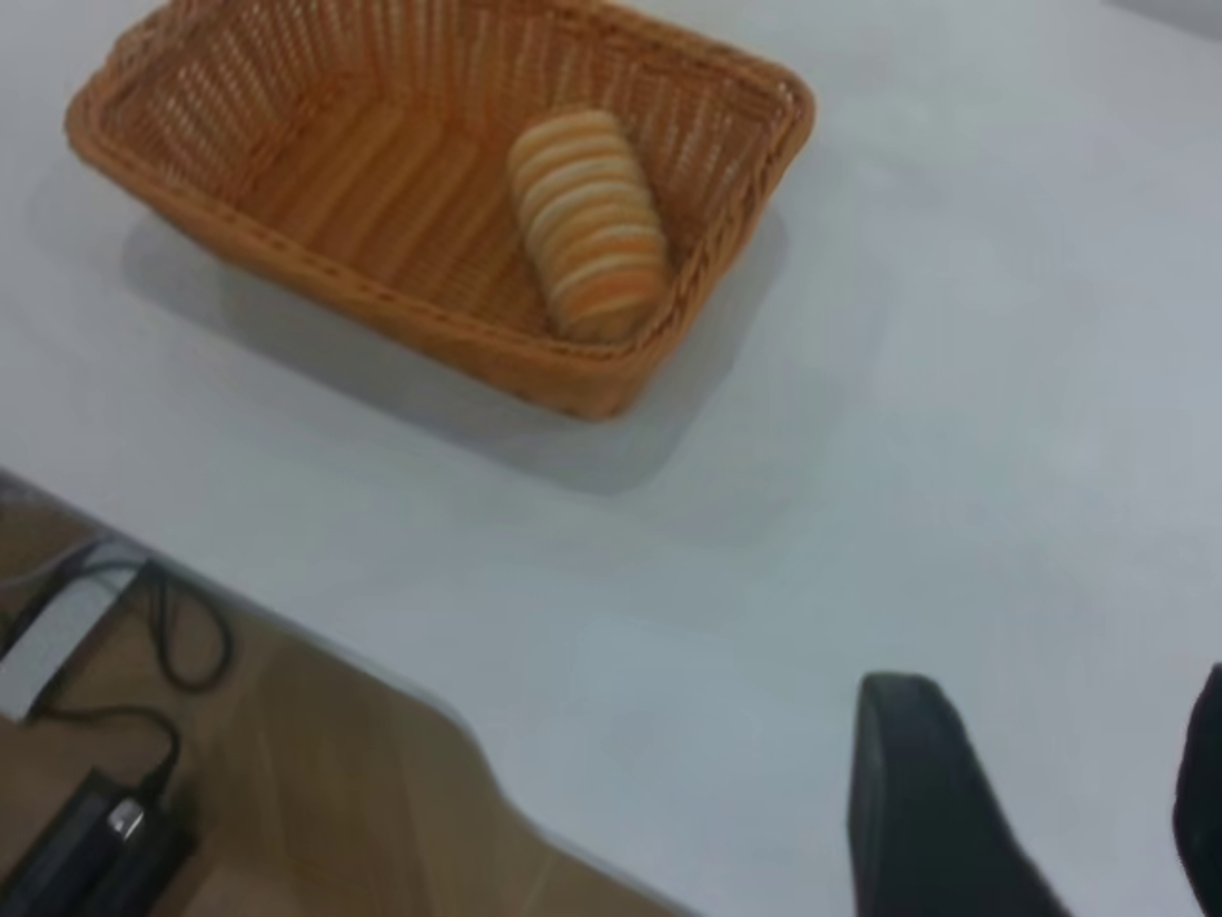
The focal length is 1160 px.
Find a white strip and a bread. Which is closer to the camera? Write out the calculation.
White strip: pixel (48, 640), depth: about 138.4 cm
Bread: pixel (583, 226), depth: about 52.0 cm
Comparison: 52.0 < 138.4
Answer: bread
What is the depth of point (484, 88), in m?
0.611
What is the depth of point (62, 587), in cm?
141.8
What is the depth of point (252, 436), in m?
0.537
